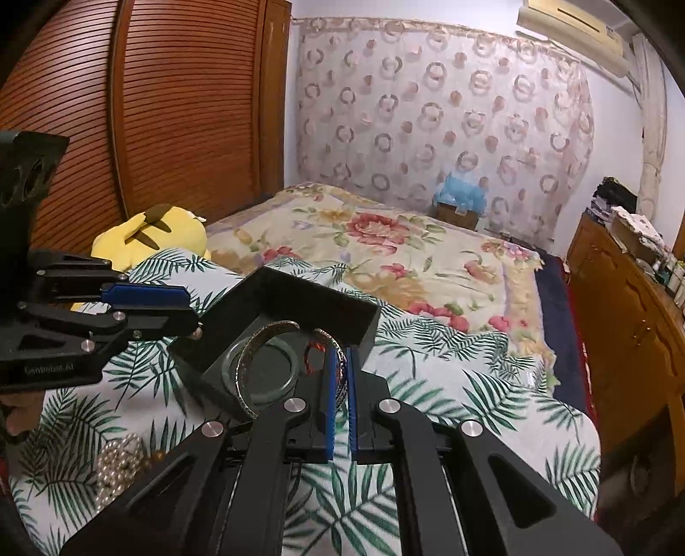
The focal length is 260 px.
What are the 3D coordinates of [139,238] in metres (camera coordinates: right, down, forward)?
(-0.535, -0.135, 0.541)

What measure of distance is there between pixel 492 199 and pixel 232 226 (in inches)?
67.23

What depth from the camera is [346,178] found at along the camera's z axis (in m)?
2.025

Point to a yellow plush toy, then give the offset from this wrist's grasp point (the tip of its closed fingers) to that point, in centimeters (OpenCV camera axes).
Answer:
(150, 235), offset (-50.9, -17.7, 42.9)

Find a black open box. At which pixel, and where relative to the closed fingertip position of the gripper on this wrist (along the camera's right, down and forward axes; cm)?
[300,300], offset (-4.0, -2.6, 11.8)

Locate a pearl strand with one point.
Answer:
(118,466)

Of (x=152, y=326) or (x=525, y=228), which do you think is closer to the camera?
(x=152, y=326)

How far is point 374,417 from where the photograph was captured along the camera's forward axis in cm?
7.6

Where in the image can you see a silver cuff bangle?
(261, 368)

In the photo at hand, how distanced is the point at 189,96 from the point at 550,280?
5.372 ft

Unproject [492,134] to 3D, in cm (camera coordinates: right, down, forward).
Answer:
(104.3, -105.8, 136.5)

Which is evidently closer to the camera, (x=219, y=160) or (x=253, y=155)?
(x=219, y=160)

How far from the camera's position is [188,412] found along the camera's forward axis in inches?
7.16

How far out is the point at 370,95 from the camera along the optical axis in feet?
5.076

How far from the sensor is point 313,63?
4.980 ft

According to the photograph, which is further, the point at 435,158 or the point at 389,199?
the point at 389,199

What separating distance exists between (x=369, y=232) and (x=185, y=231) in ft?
2.319

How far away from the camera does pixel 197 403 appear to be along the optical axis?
190mm

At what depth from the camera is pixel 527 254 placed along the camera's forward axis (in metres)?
1.026

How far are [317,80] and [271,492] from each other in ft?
7.557

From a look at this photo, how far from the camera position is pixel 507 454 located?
0.052m
